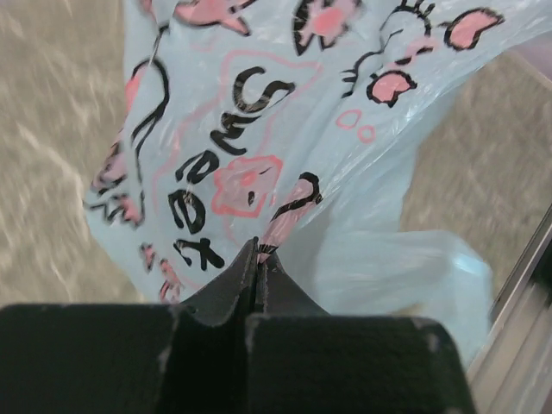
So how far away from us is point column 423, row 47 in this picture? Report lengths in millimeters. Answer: 144 mm
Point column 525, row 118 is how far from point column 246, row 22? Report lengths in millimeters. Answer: 522 mm
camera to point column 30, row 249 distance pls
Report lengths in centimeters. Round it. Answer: 33 cm
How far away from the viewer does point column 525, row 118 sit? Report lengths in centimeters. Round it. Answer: 52 cm
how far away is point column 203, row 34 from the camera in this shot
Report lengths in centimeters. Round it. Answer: 19 cm
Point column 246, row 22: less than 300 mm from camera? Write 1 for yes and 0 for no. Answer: 1
